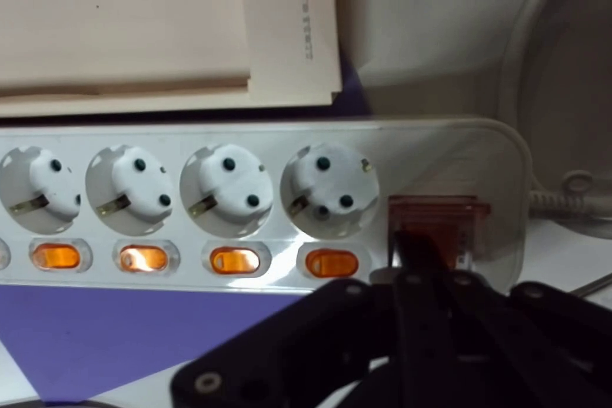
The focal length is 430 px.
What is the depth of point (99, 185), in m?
0.190
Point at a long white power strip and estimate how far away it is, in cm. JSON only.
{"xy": [102, 189], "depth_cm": 19.2}
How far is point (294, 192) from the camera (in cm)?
18.4
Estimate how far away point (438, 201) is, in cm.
16.4
